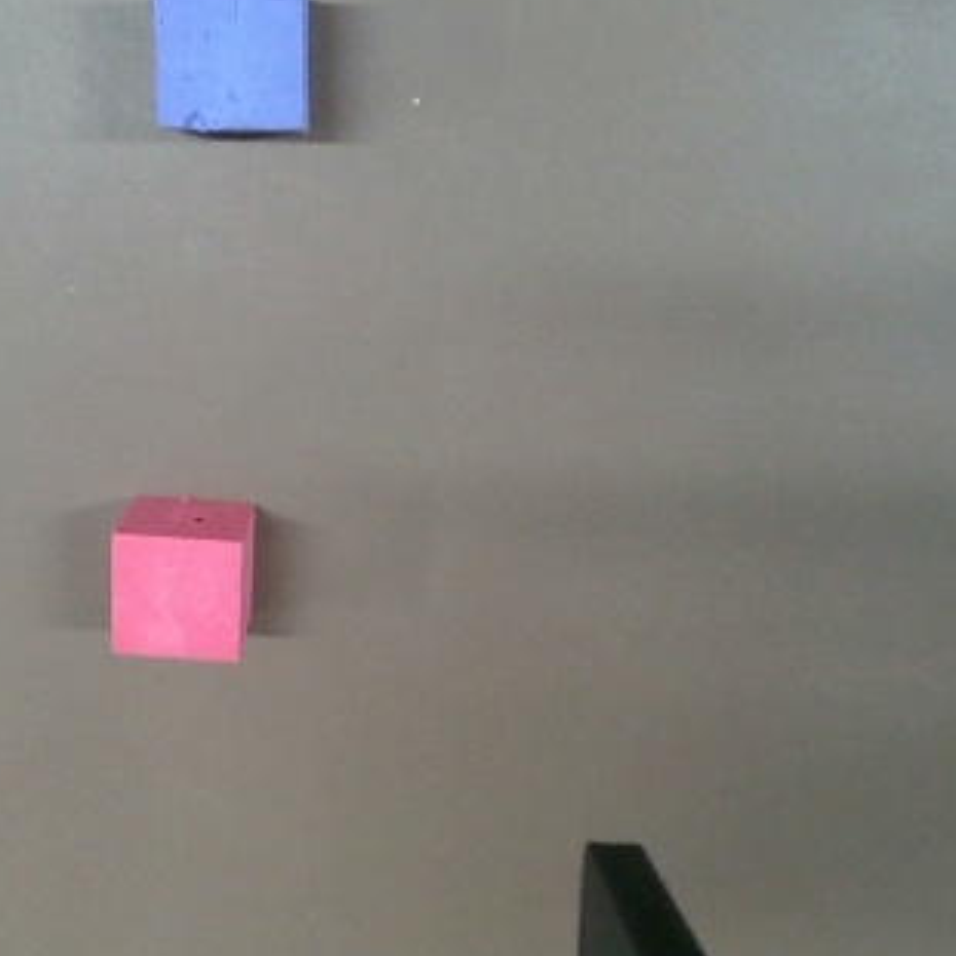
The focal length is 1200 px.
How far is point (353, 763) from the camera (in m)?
0.627
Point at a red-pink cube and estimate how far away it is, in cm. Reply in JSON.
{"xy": [183, 553], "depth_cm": 54.3}
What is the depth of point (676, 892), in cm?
63.6
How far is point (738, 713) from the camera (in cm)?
60.9
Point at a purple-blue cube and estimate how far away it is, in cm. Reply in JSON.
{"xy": [229, 41], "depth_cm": 48.7}
